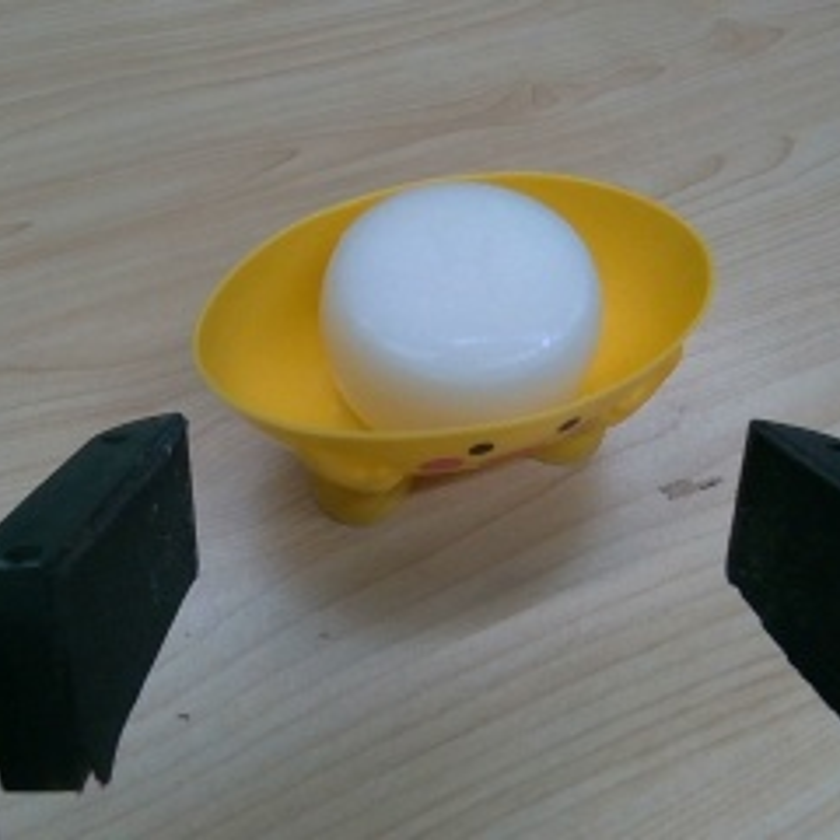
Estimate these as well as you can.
<question>Teleop here, how wide is the white puck so I can set the jaws?</question>
<answer>64 millimeters</answer>
<question>What distance is there between the yellow bowl at [250, 344] and the white puck at [460, 299]?</question>
<answer>54 millimeters</answer>
<question>Say the depth of the white puck.</question>
<answer>168 millimeters</answer>
<question>How far away does the yellow bowl sit from the point where this was shot?</question>
<answer>188 millimeters</answer>
